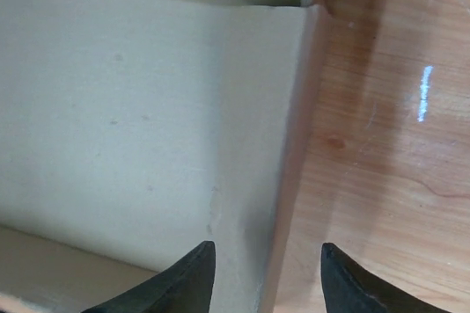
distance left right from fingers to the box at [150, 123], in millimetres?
Approximately 65 millimetres left.
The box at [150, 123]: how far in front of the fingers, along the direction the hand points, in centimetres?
Something like 8.7 centimetres.
